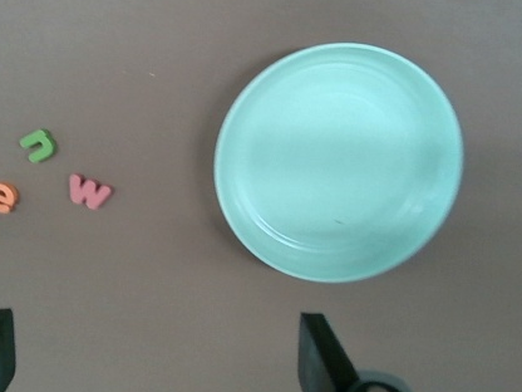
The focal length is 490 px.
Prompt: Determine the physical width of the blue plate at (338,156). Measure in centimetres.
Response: 19.8

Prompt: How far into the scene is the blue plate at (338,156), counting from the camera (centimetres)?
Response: 41.1

